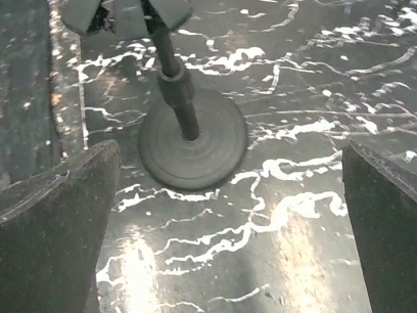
<question>Suppose you drive the end effector forward by 9 centimeters. Would you still come up short of the stand at <183, 127>? Answer yes or no.</question>
<answer>Yes</answer>
<question>Is the target, the stand at <183, 127>, left or right of where the fingers are?</question>
<answer>Looks like left.</answer>
